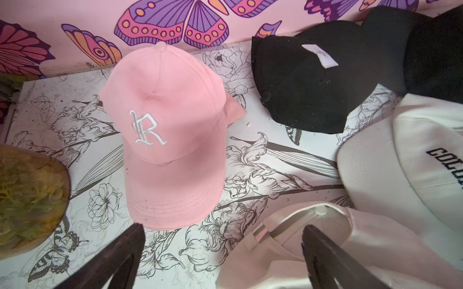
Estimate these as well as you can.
Please tell me the depth of the pink cap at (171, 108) as seen from the camera. I need it in cm.
17.8
Which way should the end effector shift to line up with the pink cap, left or right?
left
Tell me how to nudge the arm so it's aiming right at the white embroidered monogram at (137, 124). I need it in cm.
left 9.6 and up 2.2
What is the vertical displacement of the pink cap from the gripper axis in the tool frame? I need it in cm.
up 3.7
How far forward must the end effector still travel before its fingertips draw level with the white embroidered monogram at (137, 124)? I need it in cm.
10.7
